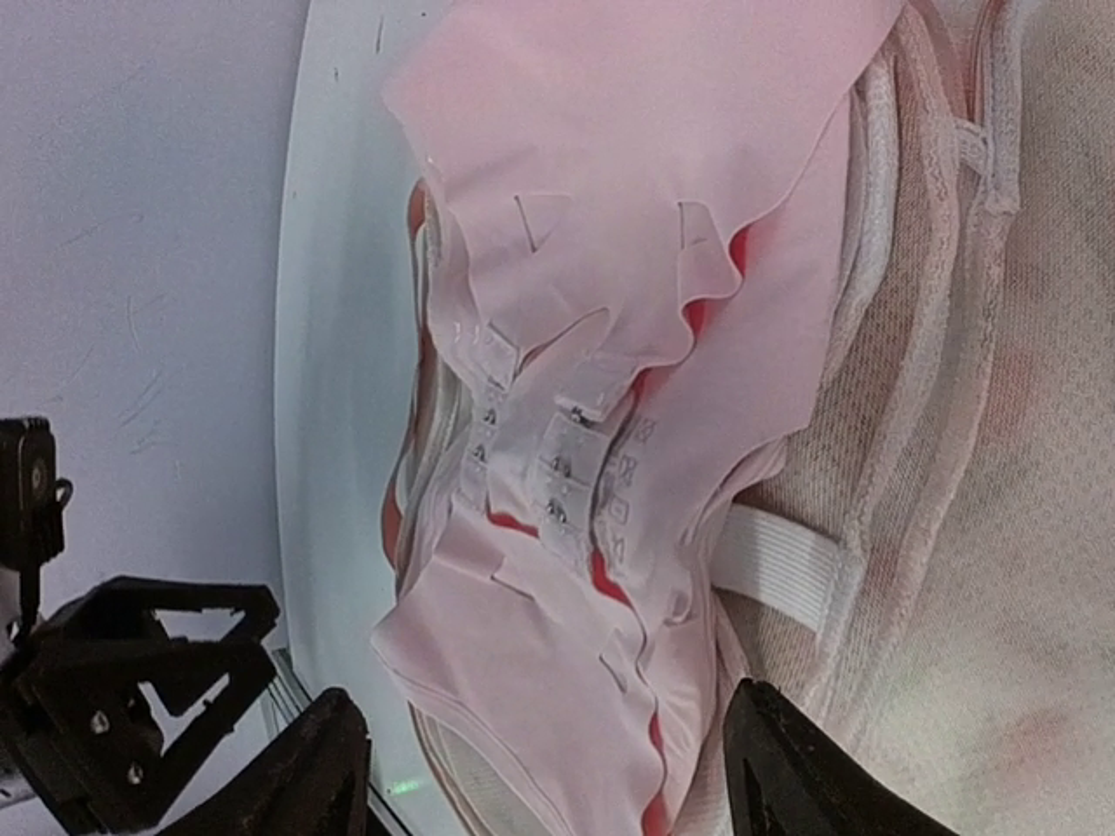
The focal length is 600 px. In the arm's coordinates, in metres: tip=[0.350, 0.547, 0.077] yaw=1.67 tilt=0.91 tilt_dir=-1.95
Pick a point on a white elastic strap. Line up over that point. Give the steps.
White elastic strap: at (772, 561)
Spot straight below the gripper: (671, 656)
Error right in the picture ~ 0.011 m
Error up in the picture ~ 0.018 m
Picture right, in the arm's axes = (cos(yaw), sin(yaw)) = (cos(1.67), sin(1.67)) = (-0.099, 0.995)
Picture up, in the arm's axes = (-sin(yaw), cos(yaw)) = (-0.995, -0.099)
Move = error right * picture right + error up * picture up = 0.011 * (-0.099, 0.995) + 0.018 * (-0.995, -0.099) = (-0.019, 0.009) m
New position = tip + move = (0.350, 0.547) + (-0.019, 0.009) = (0.331, 0.556) m
Distance to move = sqrt((-0.019)**2 + 0.009**2) = 0.021 m
Lined up already (within 0.02 m)? 0.021 >= 0.02, so no
